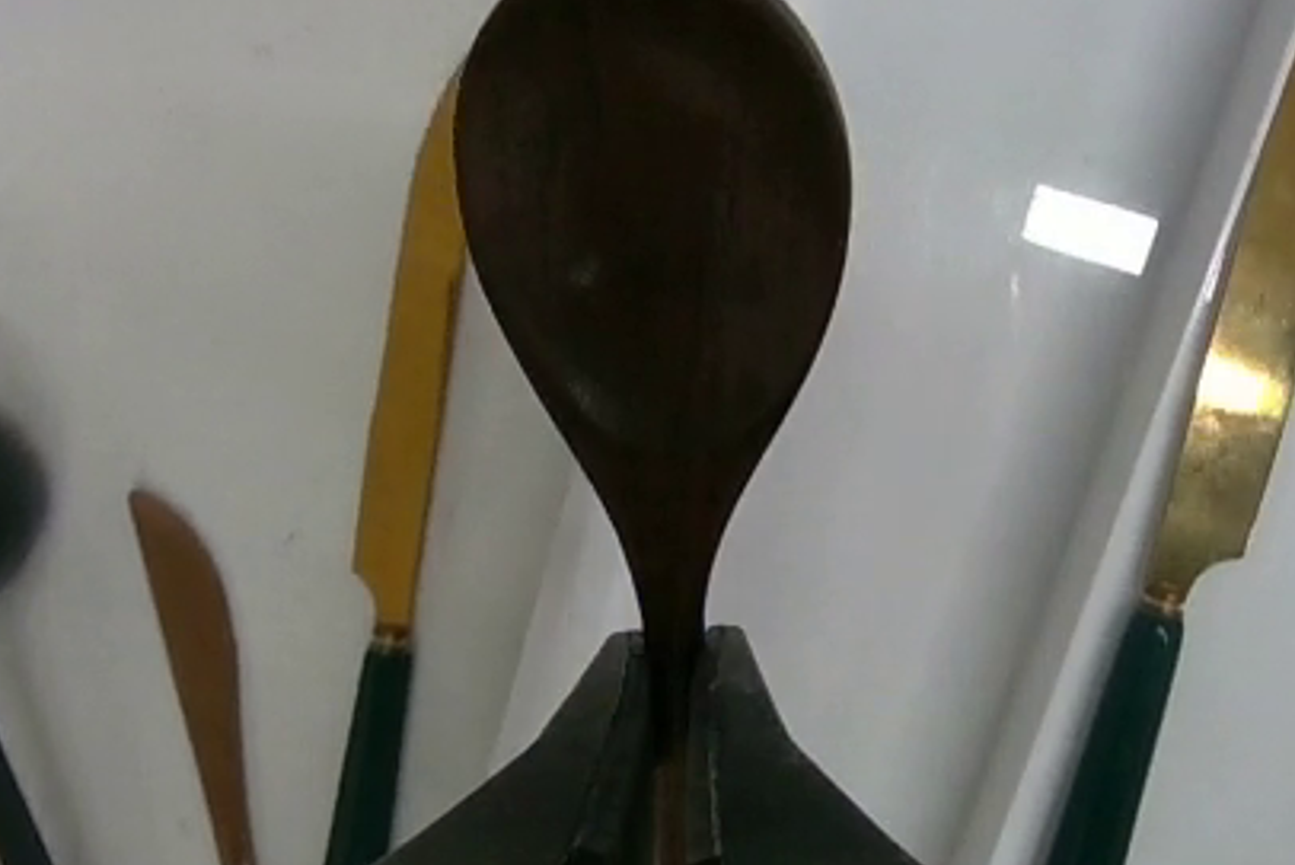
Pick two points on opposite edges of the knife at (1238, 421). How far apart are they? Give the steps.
Actual size: about 1.5 cm
Endpoints: (1195, 408), (1280, 434)
Size in the image = sqrt((1280 - 1195)^2 + (434 - 408)^2) = 89 px
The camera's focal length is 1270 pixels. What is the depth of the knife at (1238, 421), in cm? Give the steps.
Distance = focal length * actual size / size in the image = 1270 * 1.5 / 89 = 21.4 cm
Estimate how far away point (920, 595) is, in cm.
22.9
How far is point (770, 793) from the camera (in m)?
0.094
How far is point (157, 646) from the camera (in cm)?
25.9
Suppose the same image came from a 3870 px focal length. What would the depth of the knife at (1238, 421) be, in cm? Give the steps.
Distance = focal length * actual size / size in the image = 3870 * 1.5 / 89 = 65.2 cm
